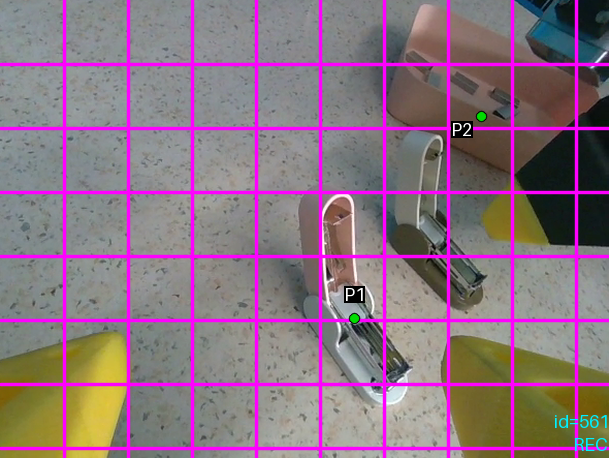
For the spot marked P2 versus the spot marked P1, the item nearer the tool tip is the spot marked P1.
